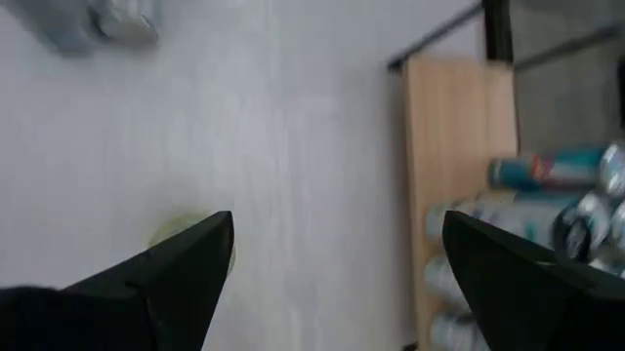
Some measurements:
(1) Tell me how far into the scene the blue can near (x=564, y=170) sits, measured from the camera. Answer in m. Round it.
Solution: 0.37
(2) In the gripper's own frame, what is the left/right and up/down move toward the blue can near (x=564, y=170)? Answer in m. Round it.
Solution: 0.29 to the right and 0.07 down
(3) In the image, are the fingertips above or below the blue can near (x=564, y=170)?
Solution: below
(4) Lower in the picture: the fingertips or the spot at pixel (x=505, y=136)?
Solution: the fingertips
